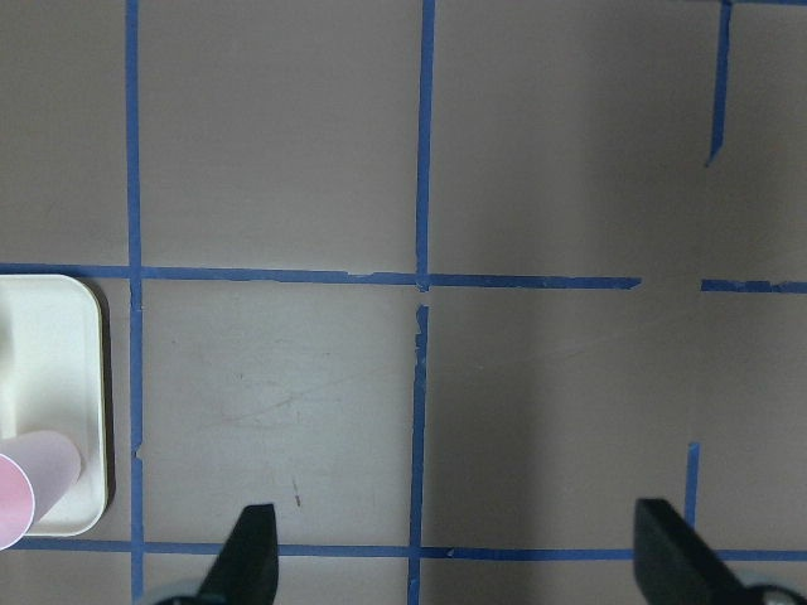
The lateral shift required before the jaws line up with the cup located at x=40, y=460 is 0.29 meters to the left.
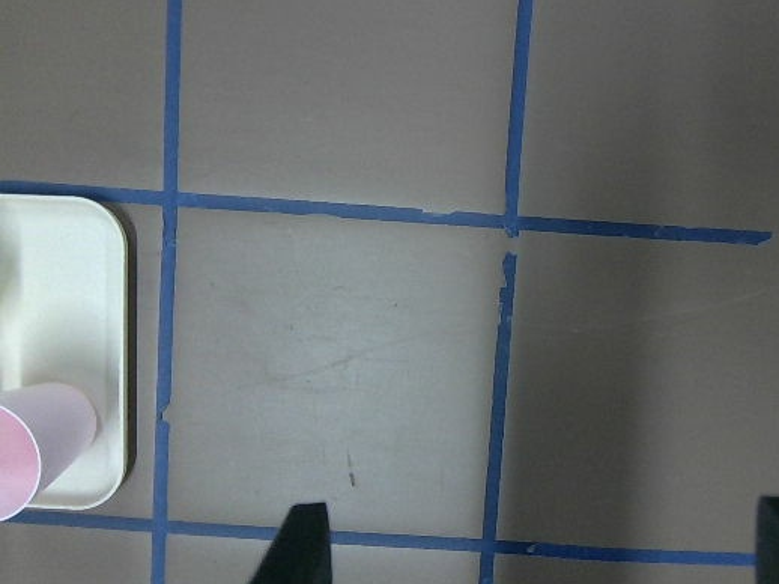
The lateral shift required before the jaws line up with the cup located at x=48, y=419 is 0.29 meters to the left.
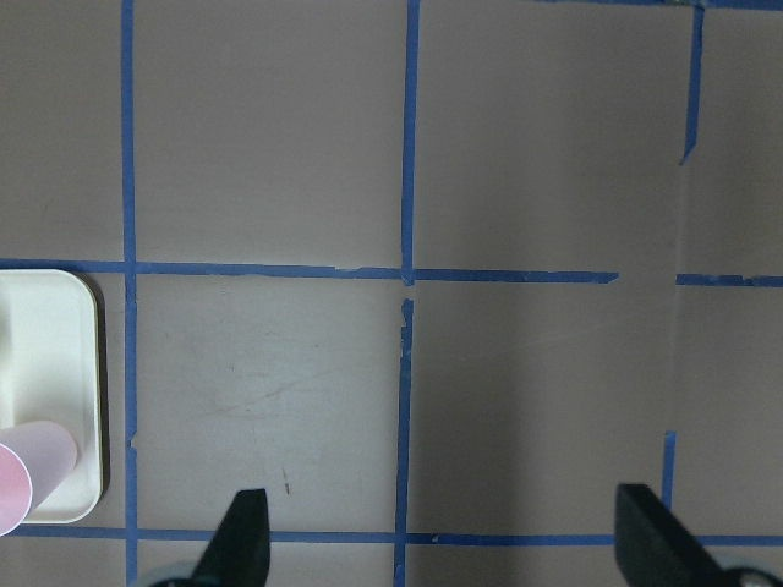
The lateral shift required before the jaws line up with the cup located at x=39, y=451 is 0.29 meters to the left.
